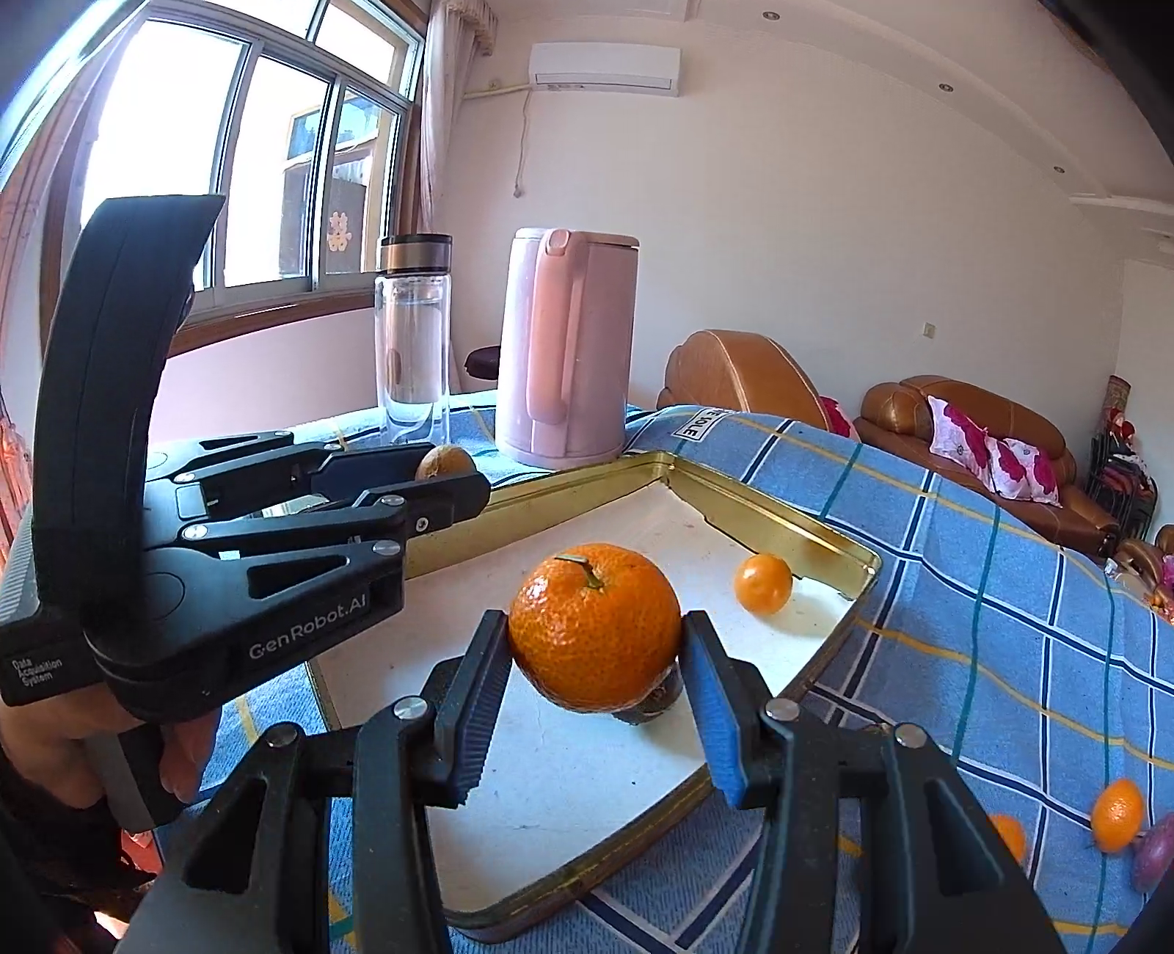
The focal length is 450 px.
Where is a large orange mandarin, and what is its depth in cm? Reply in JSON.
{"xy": [596, 614], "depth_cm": 10.0}
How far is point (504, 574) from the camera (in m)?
0.266
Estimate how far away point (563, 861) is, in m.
0.119
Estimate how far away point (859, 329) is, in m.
2.118
